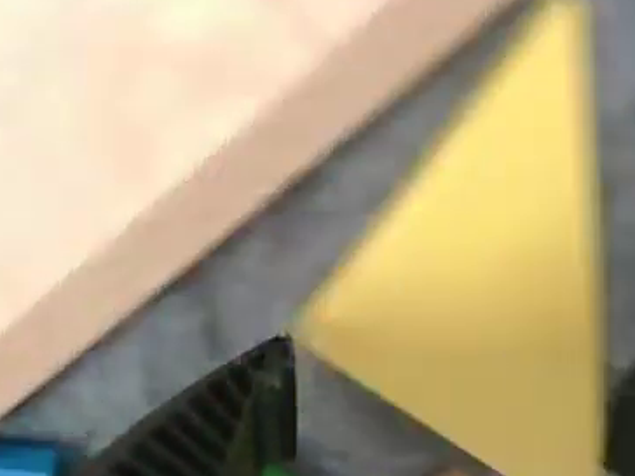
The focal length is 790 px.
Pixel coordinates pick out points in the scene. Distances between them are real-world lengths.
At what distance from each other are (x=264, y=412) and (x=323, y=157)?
4.2 cm

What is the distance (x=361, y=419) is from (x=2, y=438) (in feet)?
0.21

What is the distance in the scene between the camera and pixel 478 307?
12.3 cm

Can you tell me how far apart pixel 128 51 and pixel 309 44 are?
0.088ft

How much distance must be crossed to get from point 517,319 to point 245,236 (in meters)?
0.05

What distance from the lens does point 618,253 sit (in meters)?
0.14

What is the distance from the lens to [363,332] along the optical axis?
0.405 ft

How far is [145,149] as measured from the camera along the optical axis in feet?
0.40

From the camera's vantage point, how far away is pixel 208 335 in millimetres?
139

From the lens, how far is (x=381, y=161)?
0.13 meters

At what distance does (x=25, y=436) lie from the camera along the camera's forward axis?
143mm

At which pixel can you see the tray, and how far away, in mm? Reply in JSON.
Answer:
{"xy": [234, 183], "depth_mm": 124}

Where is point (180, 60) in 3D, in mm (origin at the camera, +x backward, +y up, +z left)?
(-118, 27, 20)

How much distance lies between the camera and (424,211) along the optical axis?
4.68 inches

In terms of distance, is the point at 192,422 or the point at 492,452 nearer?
the point at 192,422

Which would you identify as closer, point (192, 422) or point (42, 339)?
point (192, 422)

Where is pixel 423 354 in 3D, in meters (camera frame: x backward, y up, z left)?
(-0.125, -0.018, -0.017)
